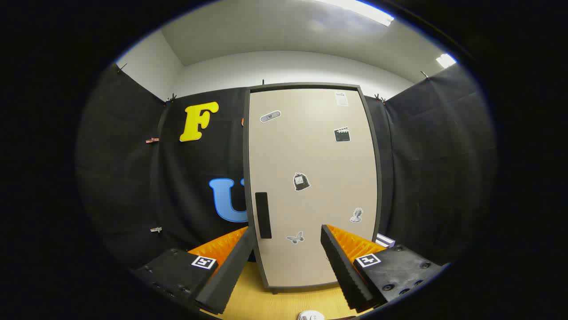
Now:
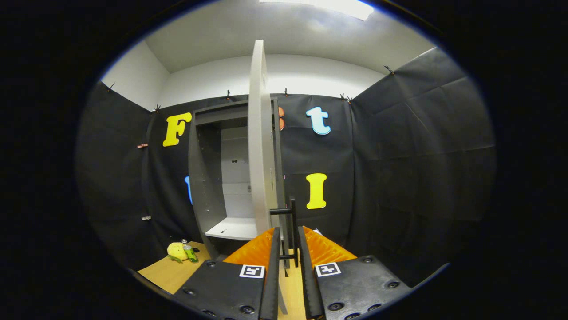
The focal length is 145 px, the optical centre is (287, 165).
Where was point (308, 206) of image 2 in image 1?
hidden
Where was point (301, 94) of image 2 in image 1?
hidden
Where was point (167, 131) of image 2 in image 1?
[186, 123]
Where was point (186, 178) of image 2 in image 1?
[213, 181]
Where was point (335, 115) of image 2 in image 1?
[373, 115]
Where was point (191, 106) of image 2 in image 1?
[216, 95]
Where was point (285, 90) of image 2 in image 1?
hidden
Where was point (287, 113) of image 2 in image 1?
hidden
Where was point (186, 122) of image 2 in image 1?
[212, 113]
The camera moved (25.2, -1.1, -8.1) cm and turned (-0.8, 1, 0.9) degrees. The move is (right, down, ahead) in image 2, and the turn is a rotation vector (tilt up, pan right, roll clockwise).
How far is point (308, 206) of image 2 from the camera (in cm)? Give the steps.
Same point in image 1: hidden, so can't triangulate
Depth by eye ≈ 101.6 cm
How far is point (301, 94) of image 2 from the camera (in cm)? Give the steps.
Same point in image 1: hidden, so can't triangulate
Depth by eye ≈ 106.7 cm
